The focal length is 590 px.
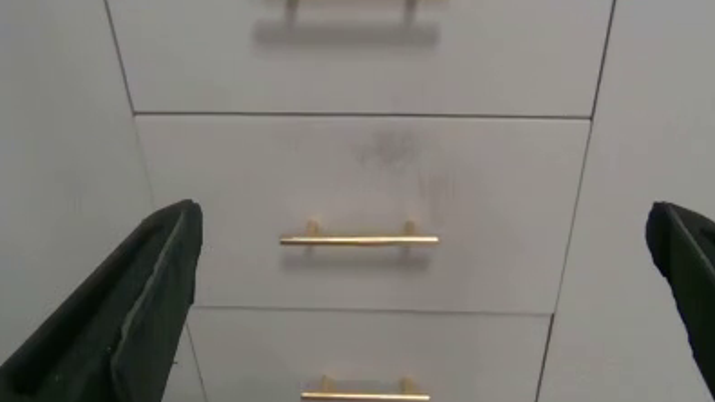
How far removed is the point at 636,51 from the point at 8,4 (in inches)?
19.61

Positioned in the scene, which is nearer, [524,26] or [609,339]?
[524,26]

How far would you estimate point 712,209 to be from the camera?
0.528m

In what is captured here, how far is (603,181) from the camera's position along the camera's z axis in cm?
52.3

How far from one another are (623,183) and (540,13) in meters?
0.175

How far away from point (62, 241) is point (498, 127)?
454 mm

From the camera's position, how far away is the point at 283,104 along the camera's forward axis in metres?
0.514

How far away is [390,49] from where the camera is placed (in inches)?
18.87

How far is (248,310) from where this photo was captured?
0.651 metres

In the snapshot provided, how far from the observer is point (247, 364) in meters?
0.700

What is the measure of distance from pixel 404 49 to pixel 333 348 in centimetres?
35.1

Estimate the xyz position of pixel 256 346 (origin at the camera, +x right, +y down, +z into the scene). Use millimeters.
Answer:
(-116, 167, 680)

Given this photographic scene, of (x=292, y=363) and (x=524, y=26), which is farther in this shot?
(x=292, y=363)

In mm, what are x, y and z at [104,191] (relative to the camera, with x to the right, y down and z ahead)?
(-244, -9, 585)

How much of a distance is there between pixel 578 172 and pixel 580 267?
10.8 centimetres

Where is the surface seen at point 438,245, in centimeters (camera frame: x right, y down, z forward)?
(8.0, 4.3, 57.9)

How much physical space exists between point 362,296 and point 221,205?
172 millimetres

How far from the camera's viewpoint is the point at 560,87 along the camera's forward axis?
48.1cm

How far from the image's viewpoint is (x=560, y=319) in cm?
61.4

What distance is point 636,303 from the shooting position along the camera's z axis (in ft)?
1.945
